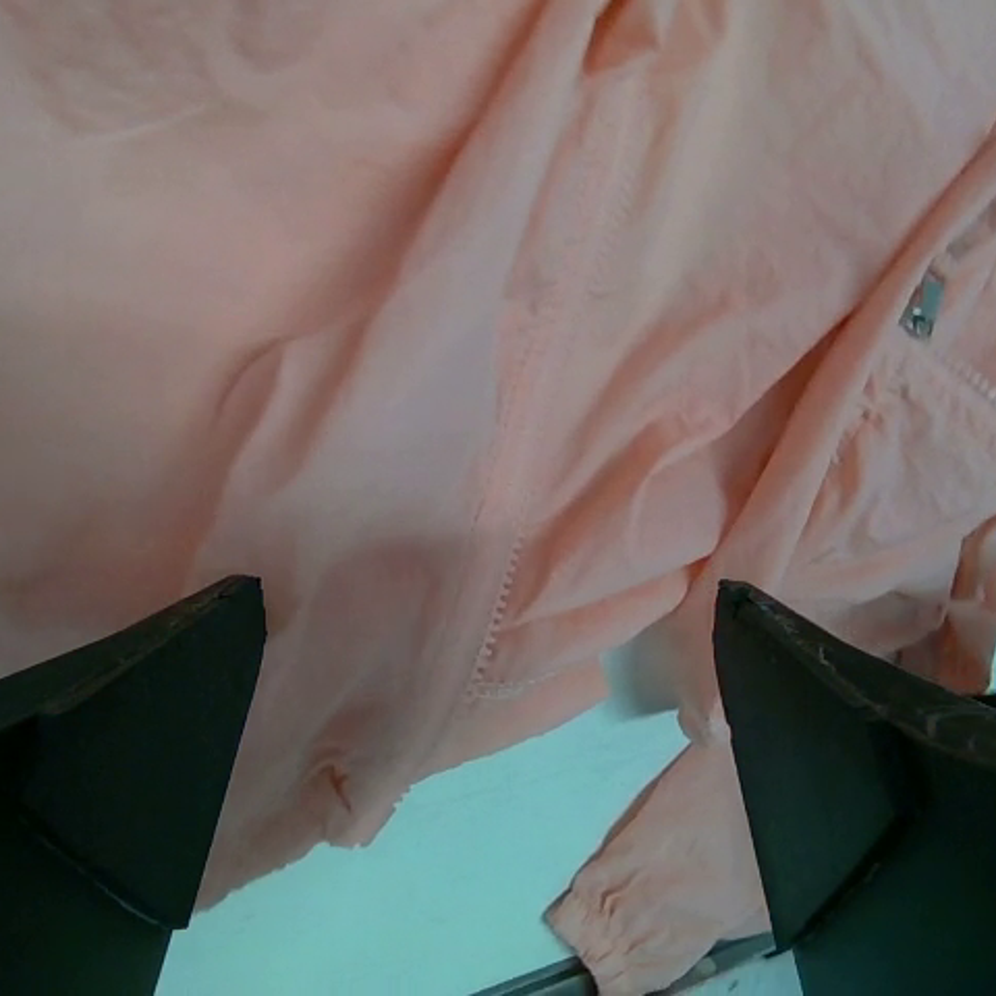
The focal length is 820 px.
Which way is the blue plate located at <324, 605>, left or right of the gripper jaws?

blue plate not found

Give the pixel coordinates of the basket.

not found

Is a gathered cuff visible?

yes

